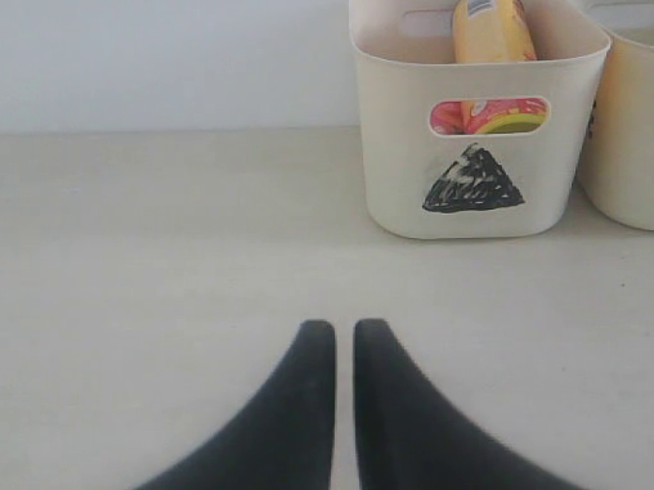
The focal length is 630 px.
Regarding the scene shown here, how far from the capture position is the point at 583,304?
1.406 feet

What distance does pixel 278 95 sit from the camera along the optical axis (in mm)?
675

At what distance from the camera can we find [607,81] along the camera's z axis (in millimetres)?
455

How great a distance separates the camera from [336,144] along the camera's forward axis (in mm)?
658

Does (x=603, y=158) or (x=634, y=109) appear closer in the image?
(x=634, y=109)

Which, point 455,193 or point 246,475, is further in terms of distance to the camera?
point 455,193

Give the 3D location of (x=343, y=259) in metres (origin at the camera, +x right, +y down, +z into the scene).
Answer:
(0.012, 0.011, 0.485)

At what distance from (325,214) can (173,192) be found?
0.15 meters

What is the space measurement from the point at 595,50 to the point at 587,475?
0.924 feet

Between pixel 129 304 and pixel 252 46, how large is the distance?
1.033 feet

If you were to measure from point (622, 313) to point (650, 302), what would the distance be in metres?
0.02

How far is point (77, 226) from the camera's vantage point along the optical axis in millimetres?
542

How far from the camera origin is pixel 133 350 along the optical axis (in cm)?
41.4

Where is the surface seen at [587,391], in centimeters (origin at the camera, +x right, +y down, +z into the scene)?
(15.0, 8.4, 36.6)

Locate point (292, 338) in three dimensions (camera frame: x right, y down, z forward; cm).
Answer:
(-2.2, 6.1, 41.5)

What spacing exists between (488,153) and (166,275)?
9.90 inches

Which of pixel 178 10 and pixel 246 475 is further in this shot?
pixel 178 10

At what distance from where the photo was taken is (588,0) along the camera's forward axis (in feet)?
1.92

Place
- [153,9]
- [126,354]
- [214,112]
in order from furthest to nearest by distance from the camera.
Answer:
[214,112]
[153,9]
[126,354]

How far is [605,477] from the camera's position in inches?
12.62

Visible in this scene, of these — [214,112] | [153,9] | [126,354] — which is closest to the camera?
[126,354]

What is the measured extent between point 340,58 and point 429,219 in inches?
9.95

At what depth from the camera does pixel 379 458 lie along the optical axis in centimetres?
7.1
